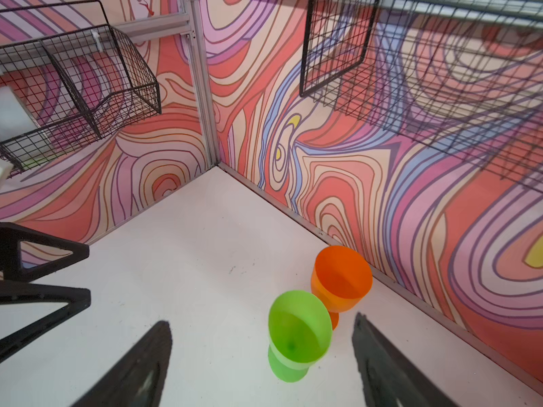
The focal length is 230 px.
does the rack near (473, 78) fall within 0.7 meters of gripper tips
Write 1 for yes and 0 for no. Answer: 1
